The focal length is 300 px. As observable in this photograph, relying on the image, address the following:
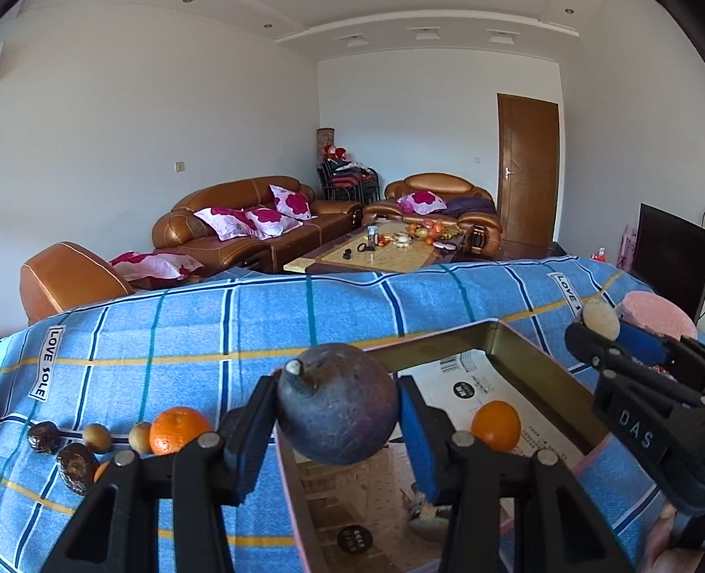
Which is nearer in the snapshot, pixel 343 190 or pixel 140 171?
pixel 140 171

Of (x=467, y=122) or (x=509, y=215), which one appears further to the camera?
(x=509, y=215)

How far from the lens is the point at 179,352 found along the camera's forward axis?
23.0 centimetres

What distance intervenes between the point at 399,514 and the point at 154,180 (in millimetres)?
2648

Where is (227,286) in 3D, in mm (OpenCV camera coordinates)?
(-125, -1, 279)

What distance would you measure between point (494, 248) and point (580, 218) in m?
1.363

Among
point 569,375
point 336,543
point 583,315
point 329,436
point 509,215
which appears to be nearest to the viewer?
point 329,436

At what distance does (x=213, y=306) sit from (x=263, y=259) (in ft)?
5.879

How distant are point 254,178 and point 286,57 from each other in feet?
6.630

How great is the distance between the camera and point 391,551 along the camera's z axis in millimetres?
107

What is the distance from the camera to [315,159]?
4.061m

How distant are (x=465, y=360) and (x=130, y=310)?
0.339m

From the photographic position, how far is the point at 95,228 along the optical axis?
1512 millimetres

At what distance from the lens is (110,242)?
165.8cm

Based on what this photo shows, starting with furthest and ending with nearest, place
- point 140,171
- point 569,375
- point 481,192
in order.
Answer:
point 481,192, point 140,171, point 569,375

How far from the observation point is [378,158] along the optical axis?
3960 millimetres

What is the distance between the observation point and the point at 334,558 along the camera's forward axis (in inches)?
4.10

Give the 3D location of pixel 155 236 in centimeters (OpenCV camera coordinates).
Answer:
(-156.9, -43.6, 198.3)

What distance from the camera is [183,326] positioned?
243 mm

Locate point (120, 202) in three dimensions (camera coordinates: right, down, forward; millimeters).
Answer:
(-1747, -688, 1683)

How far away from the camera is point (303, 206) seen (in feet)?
9.832

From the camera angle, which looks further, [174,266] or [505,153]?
[505,153]

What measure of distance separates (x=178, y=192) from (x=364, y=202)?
2304 mm
